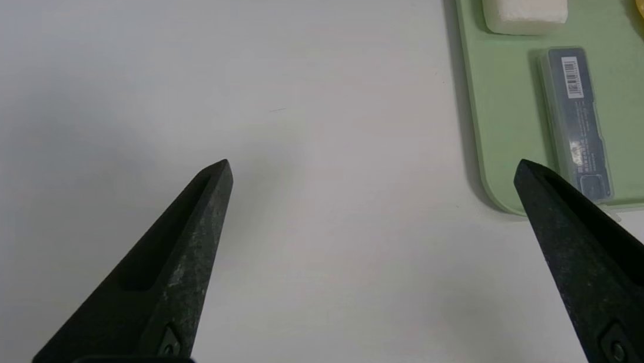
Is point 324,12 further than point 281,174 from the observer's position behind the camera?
Yes

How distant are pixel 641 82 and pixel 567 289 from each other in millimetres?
324

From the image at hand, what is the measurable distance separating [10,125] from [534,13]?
1.283ft

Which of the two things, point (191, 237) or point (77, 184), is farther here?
point (77, 184)

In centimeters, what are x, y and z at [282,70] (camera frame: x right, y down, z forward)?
(-3.0, -8.5, 29.2)

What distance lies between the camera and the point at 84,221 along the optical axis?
0.873 ft

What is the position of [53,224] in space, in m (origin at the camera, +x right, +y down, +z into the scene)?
(-0.182, 0.029, 0.264)

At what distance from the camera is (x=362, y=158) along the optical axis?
0.286 m

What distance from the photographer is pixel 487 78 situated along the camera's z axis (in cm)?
30.0

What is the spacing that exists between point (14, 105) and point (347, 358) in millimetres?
293

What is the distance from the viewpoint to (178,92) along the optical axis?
284mm

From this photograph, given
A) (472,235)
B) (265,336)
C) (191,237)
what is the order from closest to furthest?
(191,237) < (265,336) < (472,235)

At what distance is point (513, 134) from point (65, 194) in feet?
1.093

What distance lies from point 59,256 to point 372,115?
24.0 cm

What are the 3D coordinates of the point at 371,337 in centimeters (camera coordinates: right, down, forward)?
(3.5, 11.1, 26.7)

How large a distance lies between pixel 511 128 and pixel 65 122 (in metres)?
0.334

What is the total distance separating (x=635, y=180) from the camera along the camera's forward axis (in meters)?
0.296

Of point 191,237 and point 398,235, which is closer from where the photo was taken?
point 191,237

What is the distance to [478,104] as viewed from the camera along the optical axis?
11.30 inches

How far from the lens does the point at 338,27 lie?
30.0 centimetres

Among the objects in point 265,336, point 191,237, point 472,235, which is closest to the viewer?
point 191,237

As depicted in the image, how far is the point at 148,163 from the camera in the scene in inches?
10.82

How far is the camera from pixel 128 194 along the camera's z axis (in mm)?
271
